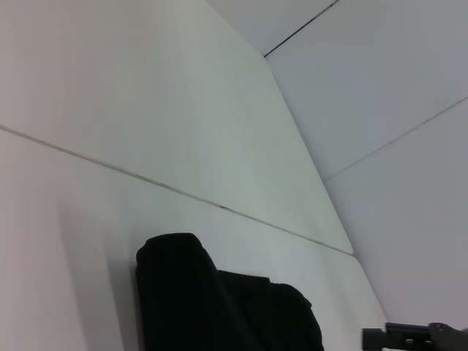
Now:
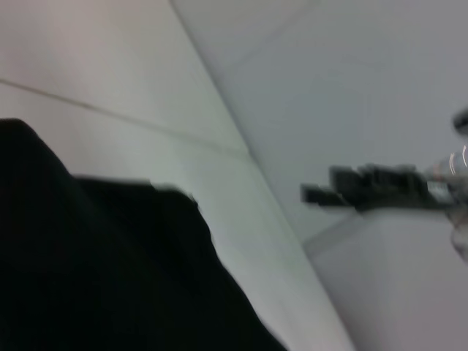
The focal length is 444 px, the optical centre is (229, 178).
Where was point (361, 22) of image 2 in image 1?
out of view
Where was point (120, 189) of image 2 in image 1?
[241, 281]
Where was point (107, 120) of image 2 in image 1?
[232, 216]
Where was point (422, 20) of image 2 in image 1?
out of view
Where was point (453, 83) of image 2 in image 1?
out of view
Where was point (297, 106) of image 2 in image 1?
[401, 205]
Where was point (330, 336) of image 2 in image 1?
out of view
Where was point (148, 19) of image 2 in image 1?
[265, 119]
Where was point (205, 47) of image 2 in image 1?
[312, 142]
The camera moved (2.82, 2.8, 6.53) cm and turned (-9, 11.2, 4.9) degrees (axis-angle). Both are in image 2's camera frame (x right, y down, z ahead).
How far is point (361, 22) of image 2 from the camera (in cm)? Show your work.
In image 1: out of view, so can't triangulate
Estimated depth ≈ 80.9 cm
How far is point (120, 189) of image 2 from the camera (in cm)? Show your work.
In image 1: (241, 281)
Lens distortion: small
Corrected for the turn = (241, 281) rotated by (9, -11.2, -4.9) degrees = (160, 213)
Shift in x = 160 − 120 = 40 px
Pixels from centre = 160 − 229 = -69 px
Depth = (focal length × move right − pixels from centre × move ahead) / shift = (444 × 2.82 − (-69) × 6.53) / 40 = (1252.08 − (-450.57)) / 40 = 1702.65 / 40 = 42.6 cm
